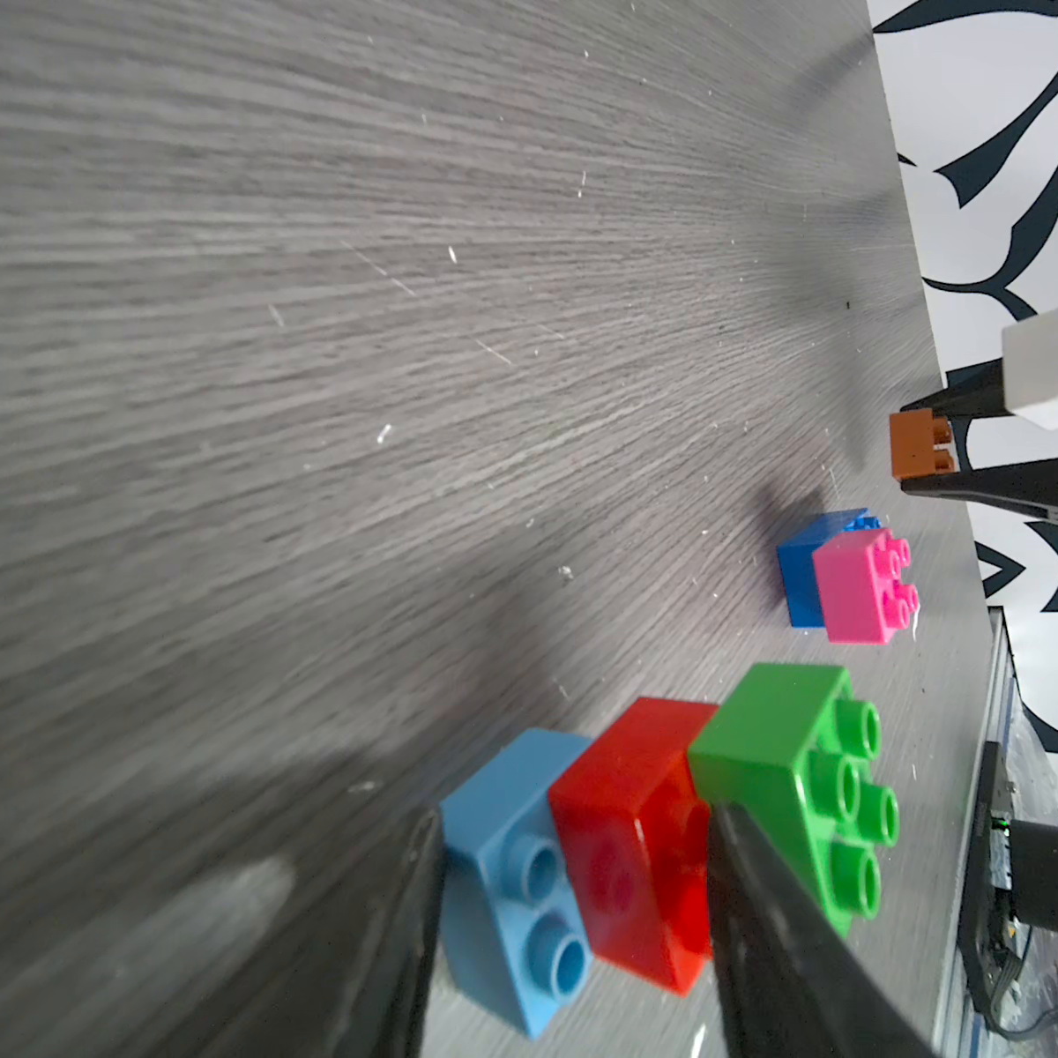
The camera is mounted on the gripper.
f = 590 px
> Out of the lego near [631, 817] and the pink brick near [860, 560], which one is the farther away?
The pink brick
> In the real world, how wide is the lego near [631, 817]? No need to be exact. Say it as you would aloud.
One inch
